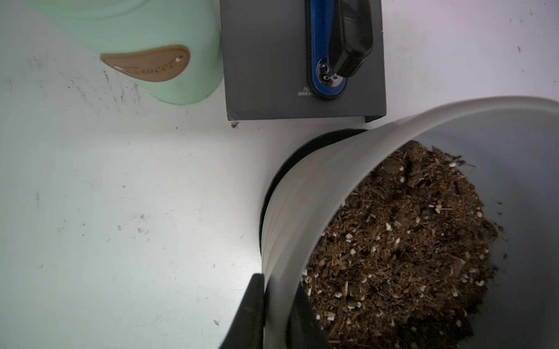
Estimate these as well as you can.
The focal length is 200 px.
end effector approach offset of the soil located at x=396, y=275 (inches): 1.5
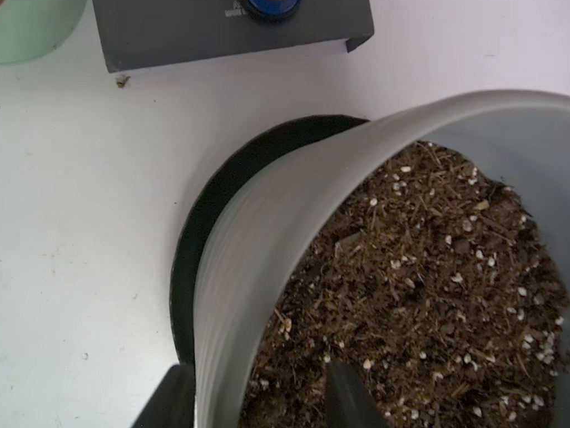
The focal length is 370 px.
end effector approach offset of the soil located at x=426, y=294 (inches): 2.9
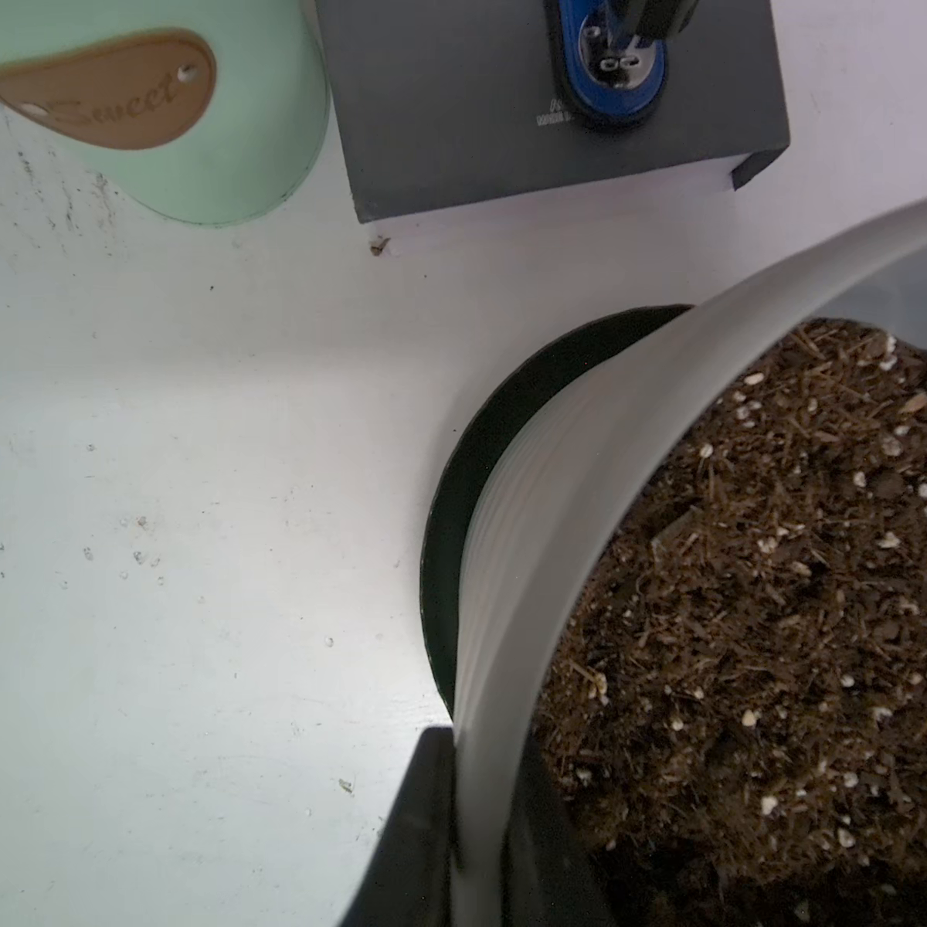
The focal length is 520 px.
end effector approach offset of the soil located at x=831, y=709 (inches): 1.5
